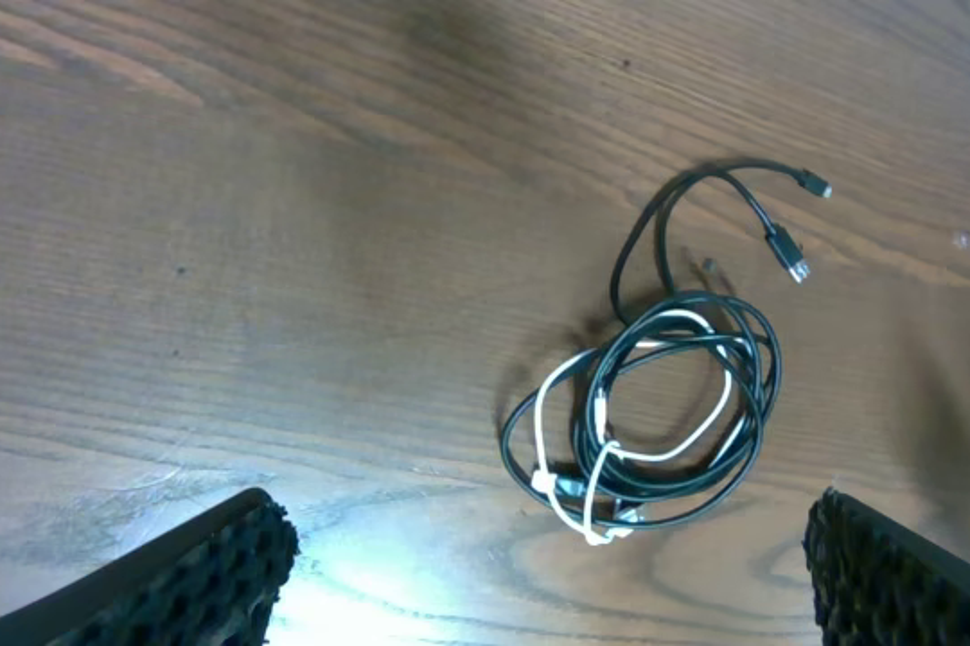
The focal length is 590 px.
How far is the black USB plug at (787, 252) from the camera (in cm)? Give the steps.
Physical span ≈ 4.1 cm
Edges: (771, 231), (805, 275)
Apparent span = sqrt((805 - 771)^2 + (275 - 231)^2) = 56 px
Depth = focal length * physical span / apparent span = 590 * 4.1 / 56 = 43.2 cm
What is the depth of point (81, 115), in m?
0.28
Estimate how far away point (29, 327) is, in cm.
26.6
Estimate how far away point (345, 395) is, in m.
0.31
